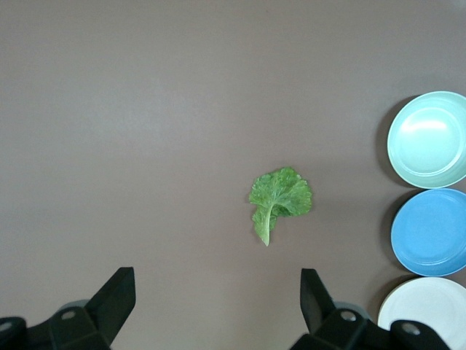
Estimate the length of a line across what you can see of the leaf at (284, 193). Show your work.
Real size ~ 13.9 cm
Opposite edges: (253, 219), (302, 179)
Size in the image = sqrt((302 - 253)**2 + (219 - 179)**2) = 63 px
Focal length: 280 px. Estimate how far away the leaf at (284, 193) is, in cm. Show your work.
Depth = focal length * real size / size in the image = 280 * 13.9 / 63 = 61.8 cm
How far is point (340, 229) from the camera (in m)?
0.635
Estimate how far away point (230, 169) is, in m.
0.621
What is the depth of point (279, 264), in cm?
65.0
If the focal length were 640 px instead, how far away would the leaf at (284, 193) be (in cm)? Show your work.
Depth = focal length * real size / size in the image = 640 * 13.9 / 63 = 141.2 cm
